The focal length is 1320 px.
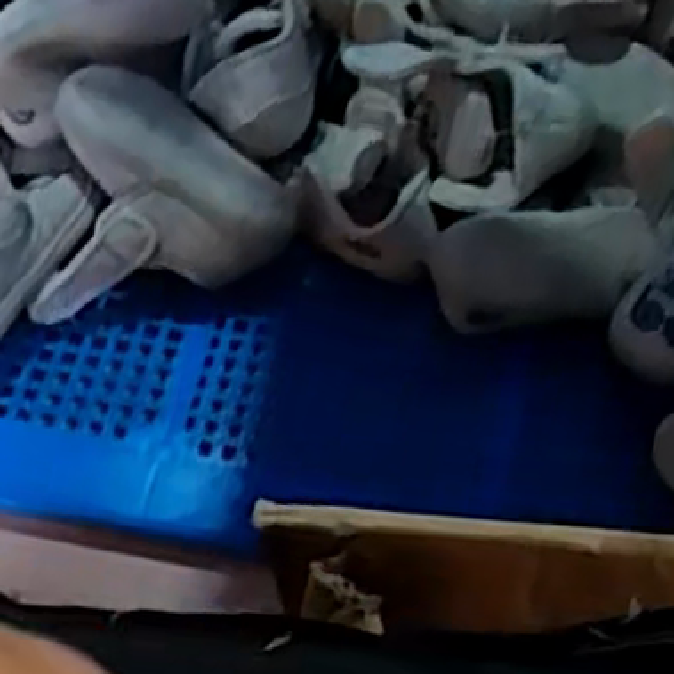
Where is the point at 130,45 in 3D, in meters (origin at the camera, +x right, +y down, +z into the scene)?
(-0.122, -0.173, 0.807)

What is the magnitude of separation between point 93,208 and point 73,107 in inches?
2.29

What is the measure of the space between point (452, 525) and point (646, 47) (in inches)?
18.45

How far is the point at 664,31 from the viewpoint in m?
0.844

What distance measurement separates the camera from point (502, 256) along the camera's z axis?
75.8cm

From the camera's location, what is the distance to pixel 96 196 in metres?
0.789

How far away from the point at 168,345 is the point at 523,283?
0.225 metres

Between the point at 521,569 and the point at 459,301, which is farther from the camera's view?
the point at 459,301

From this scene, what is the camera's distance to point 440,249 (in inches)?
30.51

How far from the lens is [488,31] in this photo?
0.811m

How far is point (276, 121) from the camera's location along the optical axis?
811 millimetres

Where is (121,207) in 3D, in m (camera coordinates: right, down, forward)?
(-0.123, -0.074, 0.772)

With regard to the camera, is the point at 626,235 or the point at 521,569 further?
the point at 626,235

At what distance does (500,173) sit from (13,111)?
0.301 metres

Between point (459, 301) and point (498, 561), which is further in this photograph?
point (459, 301)

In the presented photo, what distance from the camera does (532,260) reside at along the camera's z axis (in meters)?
0.754

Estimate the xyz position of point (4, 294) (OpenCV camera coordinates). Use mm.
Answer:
(-190, -24, 771)

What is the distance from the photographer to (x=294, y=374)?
81.4 cm

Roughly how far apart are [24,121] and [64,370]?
0.157 meters

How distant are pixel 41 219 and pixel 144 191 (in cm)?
6.4

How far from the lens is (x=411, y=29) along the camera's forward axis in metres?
0.785
